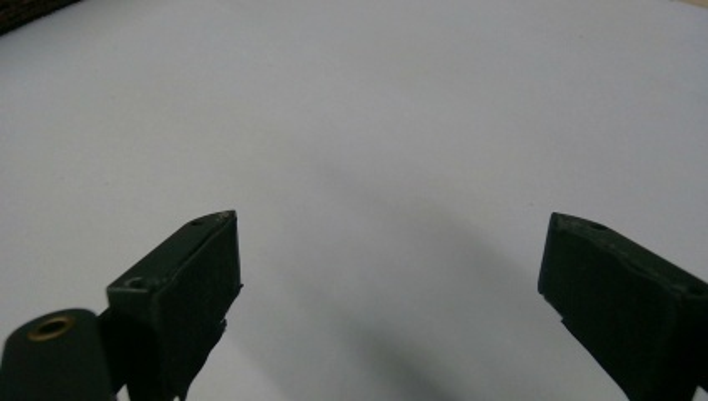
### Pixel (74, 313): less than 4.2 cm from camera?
nope

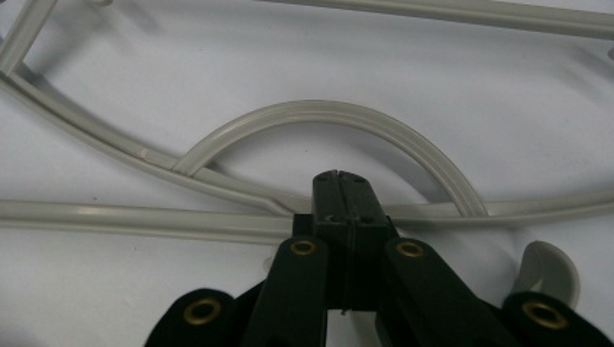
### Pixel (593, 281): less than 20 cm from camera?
yep

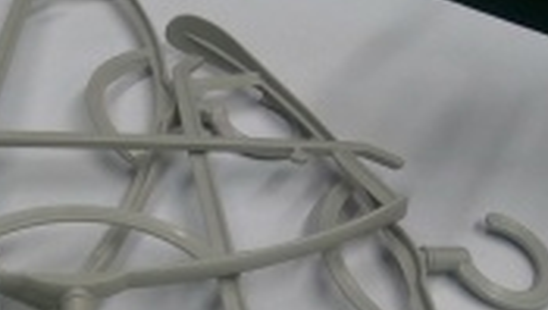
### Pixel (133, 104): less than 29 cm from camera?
nope

